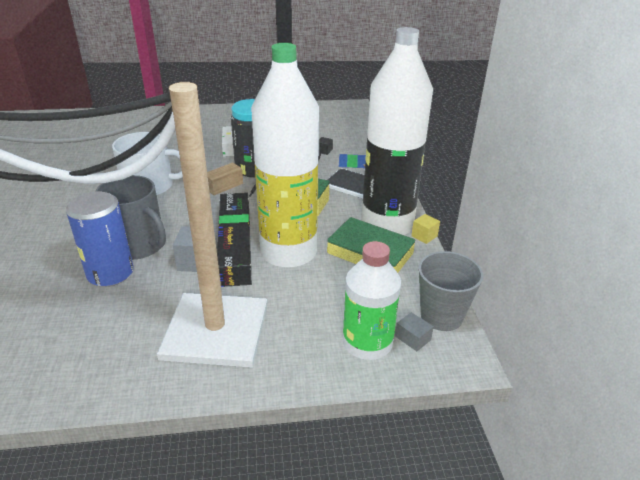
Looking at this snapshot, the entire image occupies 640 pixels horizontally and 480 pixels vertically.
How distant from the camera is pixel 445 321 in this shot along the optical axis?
0.706m

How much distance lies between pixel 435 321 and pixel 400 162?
0.790 ft

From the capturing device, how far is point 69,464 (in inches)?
55.90

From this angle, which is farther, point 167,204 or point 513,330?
point 513,330

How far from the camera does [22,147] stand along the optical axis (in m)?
1.121

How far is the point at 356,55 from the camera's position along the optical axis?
3989 millimetres

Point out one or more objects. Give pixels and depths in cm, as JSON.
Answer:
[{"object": "bottle", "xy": [286, 162], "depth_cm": 71.9}, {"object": "can", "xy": [100, 238], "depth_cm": 72.9}]

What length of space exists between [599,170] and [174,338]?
0.744 m

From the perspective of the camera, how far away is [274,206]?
0.762 m

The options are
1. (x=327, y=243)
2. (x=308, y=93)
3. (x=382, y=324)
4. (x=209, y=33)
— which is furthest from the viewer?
(x=209, y=33)

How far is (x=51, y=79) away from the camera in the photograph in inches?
103.75

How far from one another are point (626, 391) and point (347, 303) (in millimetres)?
560

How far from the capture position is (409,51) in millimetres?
741

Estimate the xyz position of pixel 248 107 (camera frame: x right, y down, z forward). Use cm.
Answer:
(-12.7, -23.6, 98.2)

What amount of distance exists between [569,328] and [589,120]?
0.392m

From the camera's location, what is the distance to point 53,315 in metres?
0.733

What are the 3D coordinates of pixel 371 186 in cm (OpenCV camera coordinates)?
(8.0, -8.3, 85.2)

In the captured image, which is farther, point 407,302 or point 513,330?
point 513,330
